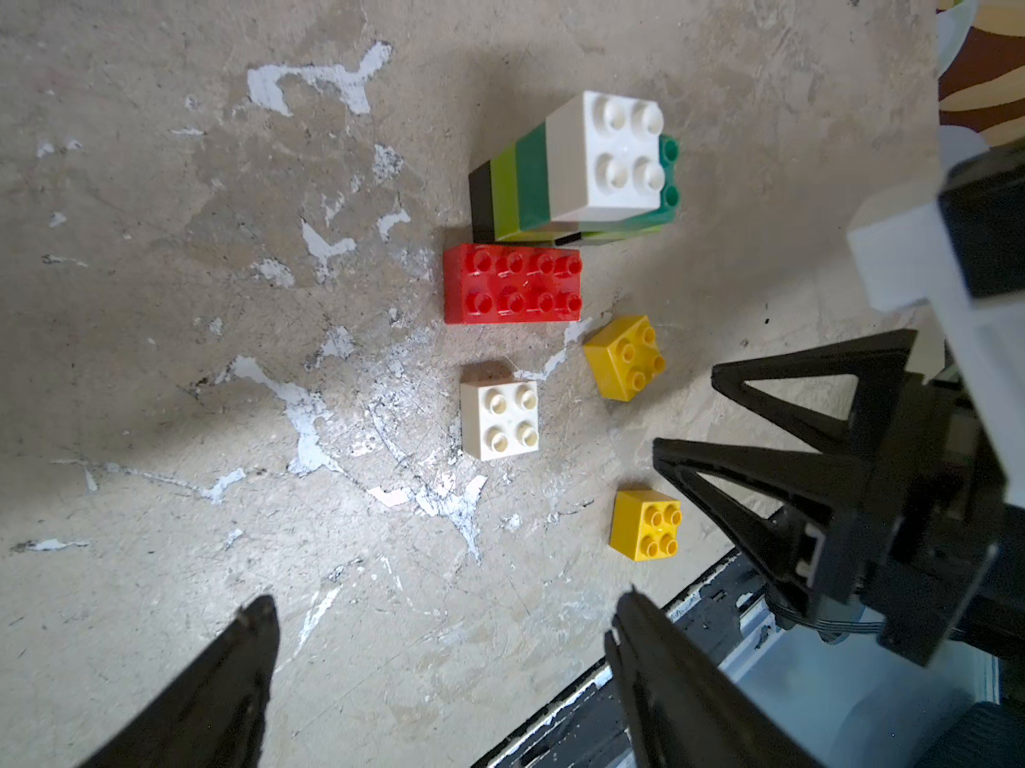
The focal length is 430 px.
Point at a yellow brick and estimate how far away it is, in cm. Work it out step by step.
Pixel: (646, 510)
Endpoints: (613, 521), (676, 530)
Apparent size = √((676 − 613)² + (530 − 521)²) = 64 px
True size ≈ 3.7 cm
Distance from the camera = focal length × true size ÷ apparent size = 430 × 3.7 ÷ 64 = 24.9 cm
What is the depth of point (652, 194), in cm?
14.6
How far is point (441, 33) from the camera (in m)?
0.189
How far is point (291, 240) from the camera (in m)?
0.169
